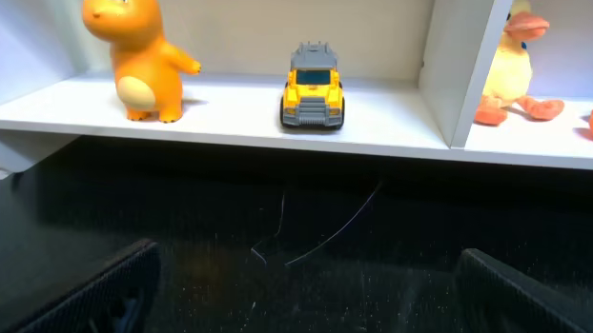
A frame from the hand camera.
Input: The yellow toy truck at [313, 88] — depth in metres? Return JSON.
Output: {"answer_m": 0.284}
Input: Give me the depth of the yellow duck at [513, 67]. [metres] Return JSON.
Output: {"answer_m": 0.321}
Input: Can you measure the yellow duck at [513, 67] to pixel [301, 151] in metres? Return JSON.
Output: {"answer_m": 0.265}
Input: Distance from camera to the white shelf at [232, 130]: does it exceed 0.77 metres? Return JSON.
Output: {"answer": false}
